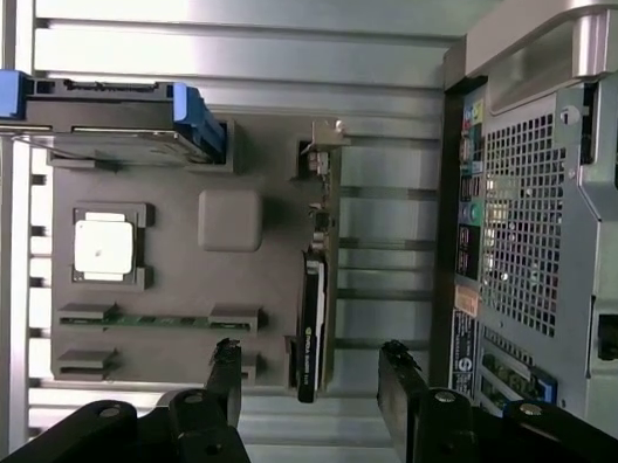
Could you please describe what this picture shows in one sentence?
A robot gripper is above a grey board holding computer parts, including a processor-like square, a memory stick and a drive with blue ends, with a metal computer case on the right and a ridged metal surface beneath.
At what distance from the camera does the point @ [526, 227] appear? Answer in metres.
0.255 m
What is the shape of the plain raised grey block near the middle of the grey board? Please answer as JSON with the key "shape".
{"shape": "rounded square"}
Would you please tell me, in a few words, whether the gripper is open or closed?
The gripper is open.
